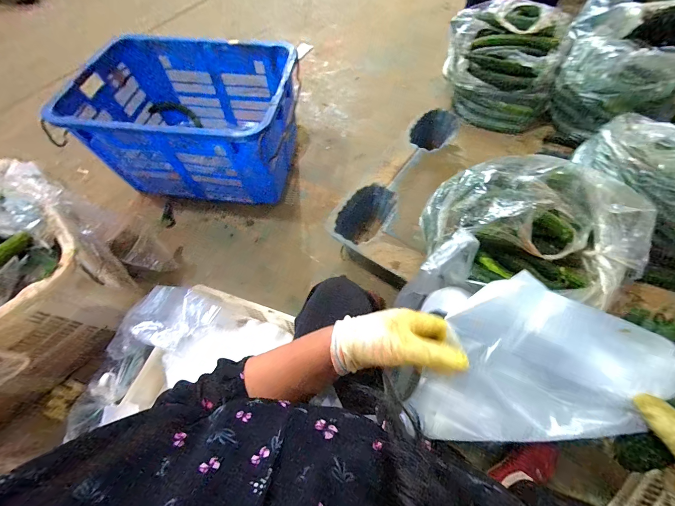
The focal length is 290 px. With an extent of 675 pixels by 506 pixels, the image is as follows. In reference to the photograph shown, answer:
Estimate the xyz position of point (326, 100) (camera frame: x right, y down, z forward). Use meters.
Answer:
(-0.057, -0.783, 1.468)

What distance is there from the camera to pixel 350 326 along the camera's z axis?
12.14 inches

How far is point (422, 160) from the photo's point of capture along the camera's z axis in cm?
99.3

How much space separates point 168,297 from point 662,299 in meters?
1.24

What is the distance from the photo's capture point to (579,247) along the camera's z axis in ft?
2.31

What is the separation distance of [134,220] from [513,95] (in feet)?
4.79

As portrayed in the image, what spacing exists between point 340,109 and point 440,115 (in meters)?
0.47

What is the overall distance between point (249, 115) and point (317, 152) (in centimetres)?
32.9

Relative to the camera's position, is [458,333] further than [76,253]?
No

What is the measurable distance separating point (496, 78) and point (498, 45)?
112 millimetres

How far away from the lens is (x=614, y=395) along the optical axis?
264 mm

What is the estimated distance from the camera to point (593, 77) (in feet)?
2.90

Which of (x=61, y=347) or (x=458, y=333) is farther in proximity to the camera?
(x=61, y=347)

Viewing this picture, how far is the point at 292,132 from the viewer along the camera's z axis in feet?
3.74

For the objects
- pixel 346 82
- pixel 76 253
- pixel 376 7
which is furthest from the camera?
pixel 376 7

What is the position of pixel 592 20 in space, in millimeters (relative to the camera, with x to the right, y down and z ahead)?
(1243, -1134, 1397)

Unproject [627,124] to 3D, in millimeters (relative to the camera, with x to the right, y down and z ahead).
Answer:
(813, -360, 802)

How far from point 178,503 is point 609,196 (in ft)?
3.10

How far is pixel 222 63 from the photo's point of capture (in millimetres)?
1056

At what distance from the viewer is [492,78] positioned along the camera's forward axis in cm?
99.2

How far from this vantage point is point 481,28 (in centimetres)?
99.7

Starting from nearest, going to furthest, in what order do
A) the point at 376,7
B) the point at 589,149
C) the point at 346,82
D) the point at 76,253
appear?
the point at 76,253 < the point at 589,149 < the point at 346,82 < the point at 376,7

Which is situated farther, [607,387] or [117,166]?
[117,166]
